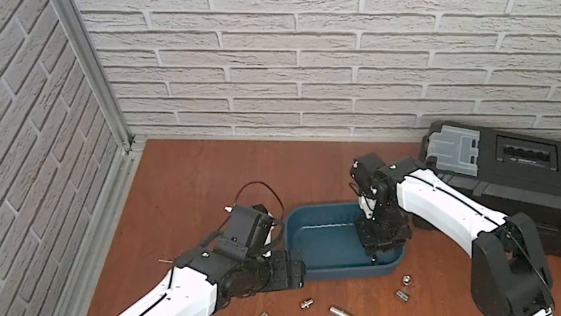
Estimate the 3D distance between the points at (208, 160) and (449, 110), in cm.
62.9
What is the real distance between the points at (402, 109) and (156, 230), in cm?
66.3
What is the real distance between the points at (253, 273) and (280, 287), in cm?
7.2
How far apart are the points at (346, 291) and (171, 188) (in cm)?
49.3
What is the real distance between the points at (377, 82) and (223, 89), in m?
0.378
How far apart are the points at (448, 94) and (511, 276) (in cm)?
65.7
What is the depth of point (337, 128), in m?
1.243
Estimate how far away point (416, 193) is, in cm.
72.0
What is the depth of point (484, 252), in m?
0.589
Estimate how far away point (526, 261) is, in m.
0.632
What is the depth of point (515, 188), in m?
0.919
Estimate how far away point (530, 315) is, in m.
0.627
